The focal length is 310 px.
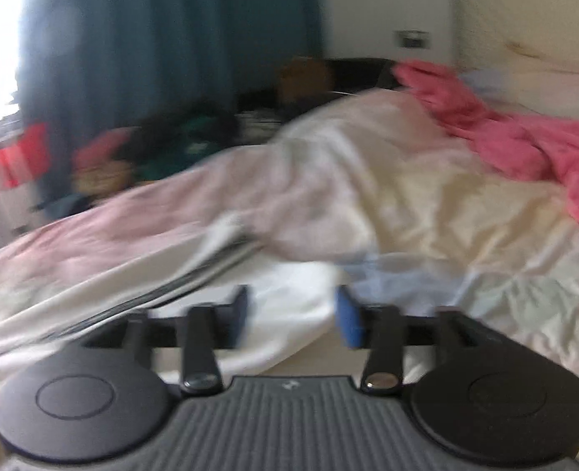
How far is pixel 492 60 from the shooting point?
0.869m

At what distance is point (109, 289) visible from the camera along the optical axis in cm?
32.9

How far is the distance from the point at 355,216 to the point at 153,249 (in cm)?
27.5

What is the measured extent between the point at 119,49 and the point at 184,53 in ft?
1.057

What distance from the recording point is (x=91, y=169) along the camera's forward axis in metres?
1.066

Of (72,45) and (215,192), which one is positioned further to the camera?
(72,45)

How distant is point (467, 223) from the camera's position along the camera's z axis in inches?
14.33

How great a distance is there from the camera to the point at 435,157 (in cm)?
50.6

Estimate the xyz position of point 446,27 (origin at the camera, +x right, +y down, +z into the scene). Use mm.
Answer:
(683, -895, 986)

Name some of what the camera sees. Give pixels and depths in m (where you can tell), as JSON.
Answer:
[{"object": "headboard", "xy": [537, 27]}, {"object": "trousers", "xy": [287, 293]}, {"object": "rumpled pastel duvet", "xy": [433, 194], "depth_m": 0.419}, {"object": "pink cloth", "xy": [537, 148], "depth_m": 0.422}]

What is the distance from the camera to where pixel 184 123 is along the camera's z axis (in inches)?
43.78

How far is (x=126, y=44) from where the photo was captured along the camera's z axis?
107.9 cm

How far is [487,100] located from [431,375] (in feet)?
2.841

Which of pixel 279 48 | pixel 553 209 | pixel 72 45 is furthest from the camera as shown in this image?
pixel 279 48

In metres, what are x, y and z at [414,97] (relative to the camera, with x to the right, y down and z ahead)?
(0.285, -0.313, 0.614)

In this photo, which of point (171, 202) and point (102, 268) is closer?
point (102, 268)

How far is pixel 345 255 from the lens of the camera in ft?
1.165

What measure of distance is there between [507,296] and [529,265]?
0.224 ft
